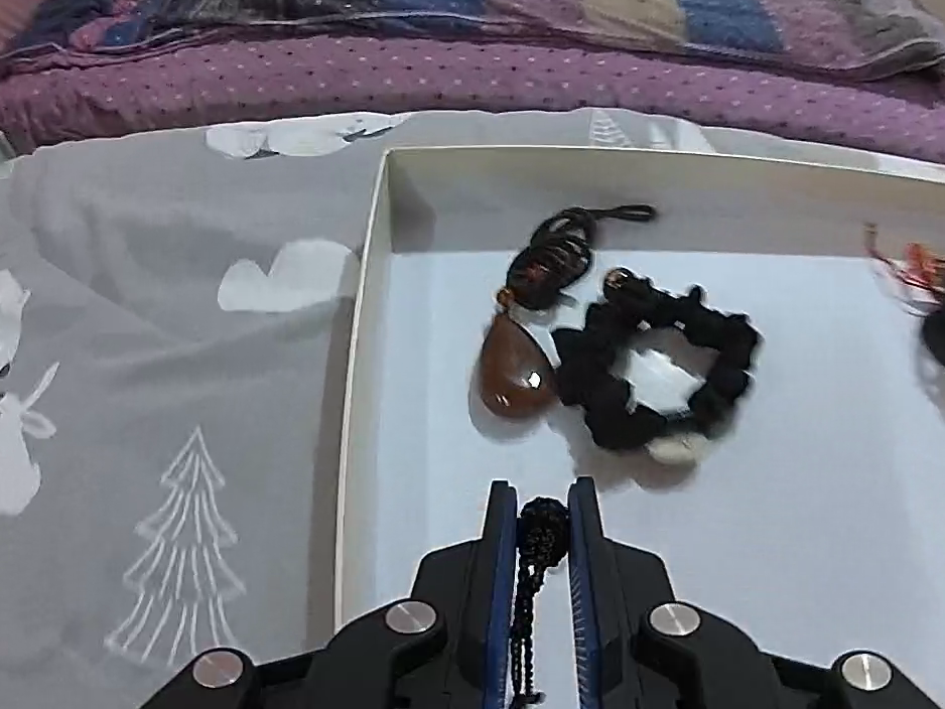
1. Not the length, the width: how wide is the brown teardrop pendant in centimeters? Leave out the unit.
2.8
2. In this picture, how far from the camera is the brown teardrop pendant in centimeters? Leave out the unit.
19.6
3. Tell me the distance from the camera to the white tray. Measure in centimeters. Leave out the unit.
18.8
